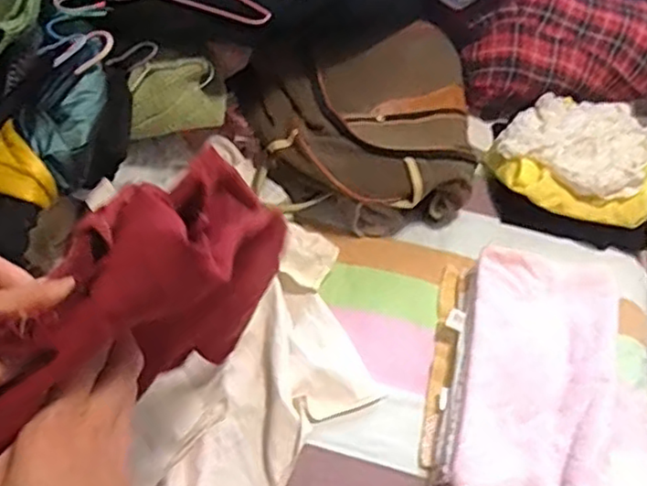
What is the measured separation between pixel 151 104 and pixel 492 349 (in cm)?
60.5

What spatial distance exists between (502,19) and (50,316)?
1276 mm

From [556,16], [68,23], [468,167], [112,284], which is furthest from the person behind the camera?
[556,16]

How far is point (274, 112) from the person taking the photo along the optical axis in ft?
3.804

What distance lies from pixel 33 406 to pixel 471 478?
1.970 ft

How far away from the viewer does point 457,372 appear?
89.8 centimetres

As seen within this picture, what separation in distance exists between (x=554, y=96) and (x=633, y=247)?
34.4 cm

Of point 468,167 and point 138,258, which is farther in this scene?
point 468,167

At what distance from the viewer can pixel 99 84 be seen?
0.833 meters

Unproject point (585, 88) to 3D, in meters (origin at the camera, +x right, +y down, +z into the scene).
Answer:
(0.531, -0.316, 1.377)

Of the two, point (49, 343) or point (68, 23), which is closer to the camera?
point (49, 343)

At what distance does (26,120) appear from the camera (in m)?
0.822

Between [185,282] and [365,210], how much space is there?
84.3 cm

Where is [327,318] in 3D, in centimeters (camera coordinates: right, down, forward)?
(0.5, 11.2, 98.4)

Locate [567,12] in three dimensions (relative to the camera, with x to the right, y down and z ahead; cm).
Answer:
(50.1, -47.7, 138.6)

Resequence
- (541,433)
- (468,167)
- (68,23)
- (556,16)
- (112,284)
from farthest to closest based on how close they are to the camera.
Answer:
(556,16), (468,167), (68,23), (541,433), (112,284)

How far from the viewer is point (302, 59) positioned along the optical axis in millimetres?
1206

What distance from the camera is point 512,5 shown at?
4.497 feet

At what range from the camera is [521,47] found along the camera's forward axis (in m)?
1.332

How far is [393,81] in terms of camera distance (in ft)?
4.212

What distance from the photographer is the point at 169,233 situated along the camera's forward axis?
286 mm

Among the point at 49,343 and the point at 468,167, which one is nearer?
the point at 49,343

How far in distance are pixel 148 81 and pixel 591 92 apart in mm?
915
